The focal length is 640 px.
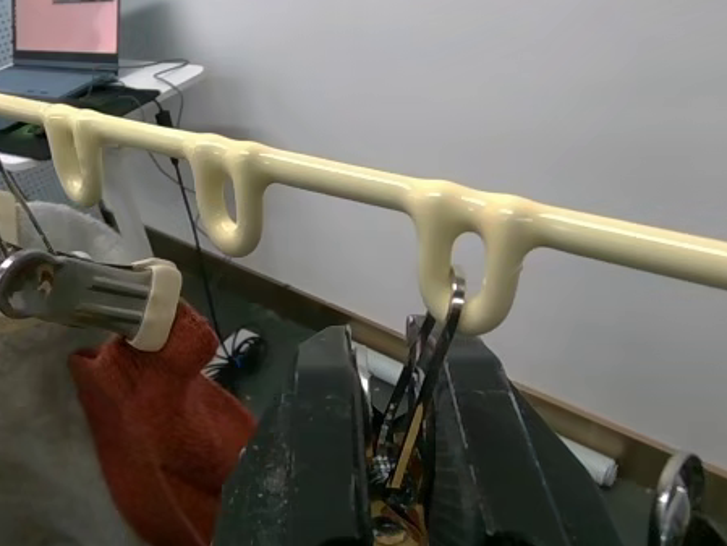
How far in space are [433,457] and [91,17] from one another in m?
1.18

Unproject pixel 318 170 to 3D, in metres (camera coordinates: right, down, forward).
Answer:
(-0.007, -0.015, 0.092)

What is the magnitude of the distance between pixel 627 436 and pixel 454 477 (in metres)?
0.99

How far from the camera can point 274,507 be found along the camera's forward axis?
0.206 feet

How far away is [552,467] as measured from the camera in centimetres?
6.9

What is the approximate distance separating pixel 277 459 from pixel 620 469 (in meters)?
1.05

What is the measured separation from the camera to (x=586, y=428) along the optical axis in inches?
39.34

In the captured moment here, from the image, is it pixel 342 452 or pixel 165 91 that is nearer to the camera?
pixel 342 452

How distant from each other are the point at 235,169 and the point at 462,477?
0.182 feet

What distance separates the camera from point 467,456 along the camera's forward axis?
68 millimetres

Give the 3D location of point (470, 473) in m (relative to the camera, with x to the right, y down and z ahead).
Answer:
(0.011, 0.021, 0.066)

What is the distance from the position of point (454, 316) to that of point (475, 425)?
1.5 cm

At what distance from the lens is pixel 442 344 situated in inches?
3.20

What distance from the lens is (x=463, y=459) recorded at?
6.8 cm

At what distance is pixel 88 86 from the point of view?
99.9 cm

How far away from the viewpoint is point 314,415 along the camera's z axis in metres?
0.07

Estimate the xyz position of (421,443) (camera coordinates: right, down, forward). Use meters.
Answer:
(0.008, 0.022, 0.083)

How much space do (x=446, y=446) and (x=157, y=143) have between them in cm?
7.0

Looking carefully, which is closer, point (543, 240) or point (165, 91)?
point (543, 240)

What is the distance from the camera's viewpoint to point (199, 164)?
99mm

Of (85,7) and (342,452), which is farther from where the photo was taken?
(85,7)
